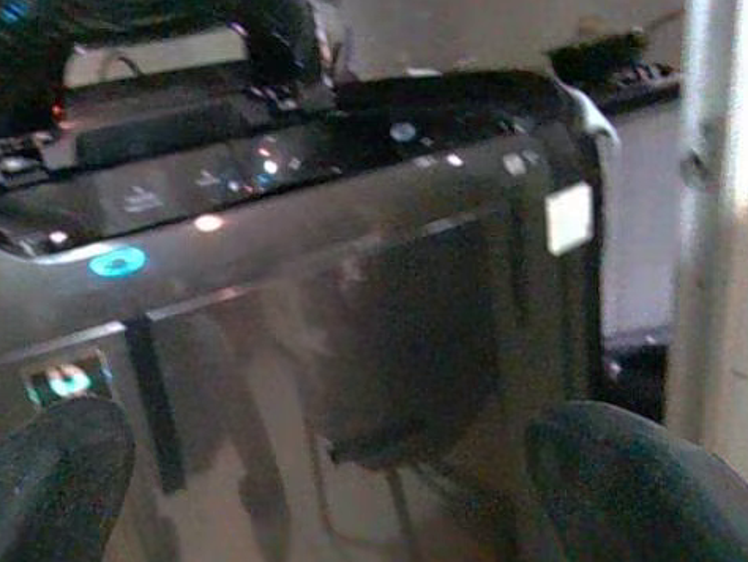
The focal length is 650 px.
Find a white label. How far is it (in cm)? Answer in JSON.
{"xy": [568, 206], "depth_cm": 52.0}
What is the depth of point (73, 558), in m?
0.078
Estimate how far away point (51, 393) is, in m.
0.377
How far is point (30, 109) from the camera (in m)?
0.566
